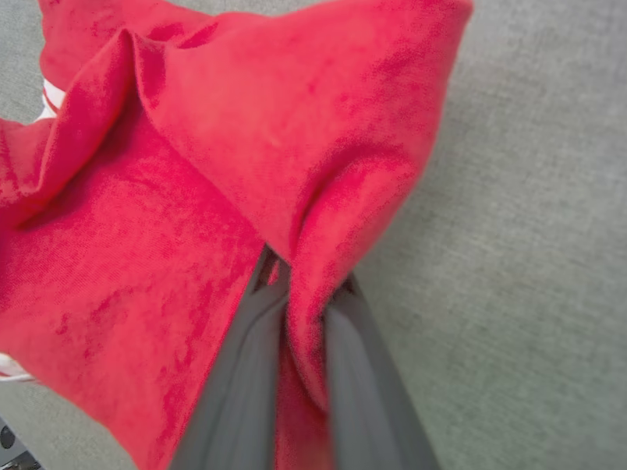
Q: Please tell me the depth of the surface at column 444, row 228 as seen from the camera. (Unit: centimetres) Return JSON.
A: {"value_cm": 12.9}
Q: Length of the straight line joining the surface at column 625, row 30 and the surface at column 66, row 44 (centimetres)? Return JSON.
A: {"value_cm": 22.5}
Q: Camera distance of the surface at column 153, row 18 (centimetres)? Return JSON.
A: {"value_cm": 15.6}
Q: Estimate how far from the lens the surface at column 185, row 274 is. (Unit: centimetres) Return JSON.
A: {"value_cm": 13.8}
